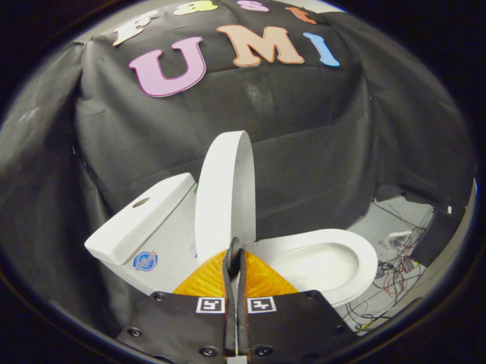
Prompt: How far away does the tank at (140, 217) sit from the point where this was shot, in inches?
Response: Roughly 9.1 inches

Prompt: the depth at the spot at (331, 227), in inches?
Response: Roughly 32.9 inches

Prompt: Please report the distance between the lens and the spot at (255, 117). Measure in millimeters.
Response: Roughly 598 millimeters

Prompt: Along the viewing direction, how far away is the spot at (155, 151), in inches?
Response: Roughly 22.2 inches

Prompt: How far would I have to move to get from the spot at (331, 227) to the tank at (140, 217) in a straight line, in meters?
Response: Roughly 0.944 meters

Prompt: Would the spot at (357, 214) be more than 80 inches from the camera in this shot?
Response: No

